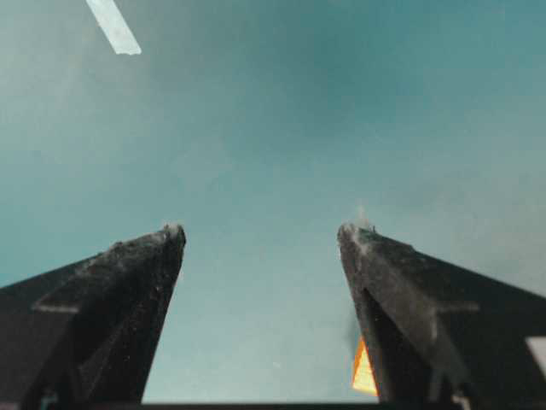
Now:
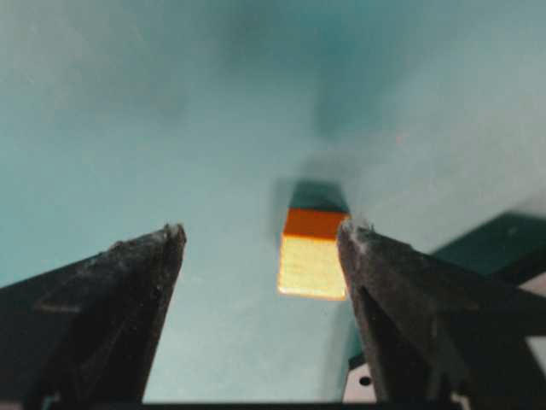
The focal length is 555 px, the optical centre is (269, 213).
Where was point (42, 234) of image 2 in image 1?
hidden
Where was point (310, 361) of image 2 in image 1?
out of view
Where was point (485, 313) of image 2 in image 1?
on the gripper
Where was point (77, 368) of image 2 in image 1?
on the gripper
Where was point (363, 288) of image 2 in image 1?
on the gripper
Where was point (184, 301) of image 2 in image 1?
[264, 378]
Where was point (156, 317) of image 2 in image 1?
on the gripper
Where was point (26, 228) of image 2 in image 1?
hidden
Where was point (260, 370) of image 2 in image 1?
out of view
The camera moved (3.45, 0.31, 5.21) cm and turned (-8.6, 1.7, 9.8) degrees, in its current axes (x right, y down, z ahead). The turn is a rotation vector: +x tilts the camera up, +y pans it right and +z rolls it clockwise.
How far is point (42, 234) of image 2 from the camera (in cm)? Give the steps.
Same point in image 1: hidden, so can't triangulate
Depth ≈ 22.3 cm
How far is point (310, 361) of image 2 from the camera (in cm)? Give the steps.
Same point in image 1: out of view, so can't triangulate
Depth ≈ 23.3 cm
